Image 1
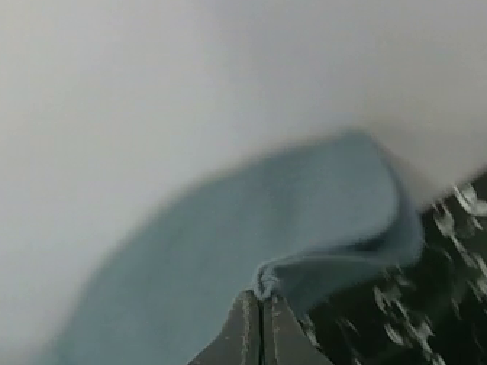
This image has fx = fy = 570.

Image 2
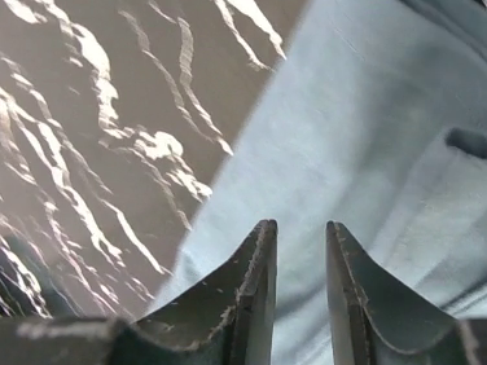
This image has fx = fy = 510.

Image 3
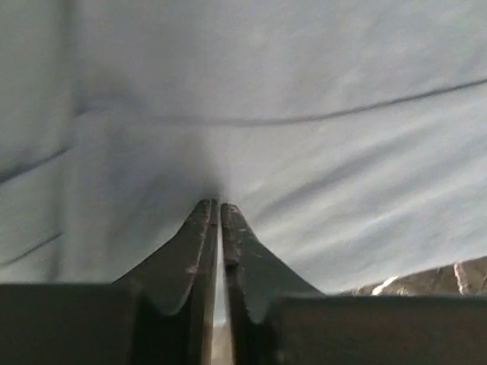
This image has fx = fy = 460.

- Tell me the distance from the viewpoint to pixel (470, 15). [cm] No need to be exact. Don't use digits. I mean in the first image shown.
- Fifty-seven centimetres
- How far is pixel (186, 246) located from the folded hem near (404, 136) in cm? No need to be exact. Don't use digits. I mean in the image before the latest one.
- Sixteen centimetres
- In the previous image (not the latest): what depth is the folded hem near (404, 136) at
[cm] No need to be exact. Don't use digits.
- Eighteen centimetres
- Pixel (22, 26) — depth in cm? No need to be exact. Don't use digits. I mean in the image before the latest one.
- Thirty-four centimetres
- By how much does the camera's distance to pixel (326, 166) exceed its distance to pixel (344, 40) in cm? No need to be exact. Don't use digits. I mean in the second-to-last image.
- Three centimetres
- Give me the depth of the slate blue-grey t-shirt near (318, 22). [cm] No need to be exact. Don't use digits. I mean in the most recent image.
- Fourteen centimetres
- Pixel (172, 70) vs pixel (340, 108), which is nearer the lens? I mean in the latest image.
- Pixel (172, 70)
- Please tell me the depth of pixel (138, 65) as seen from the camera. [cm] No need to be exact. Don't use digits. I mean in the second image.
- Twenty-eight centimetres
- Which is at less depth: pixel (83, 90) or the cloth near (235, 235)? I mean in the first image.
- Pixel (83, 90)
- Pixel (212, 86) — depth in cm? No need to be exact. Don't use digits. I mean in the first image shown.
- Fifty-six centimetres
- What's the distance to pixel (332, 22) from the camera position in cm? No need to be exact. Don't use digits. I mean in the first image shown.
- Fifty-four centimetres
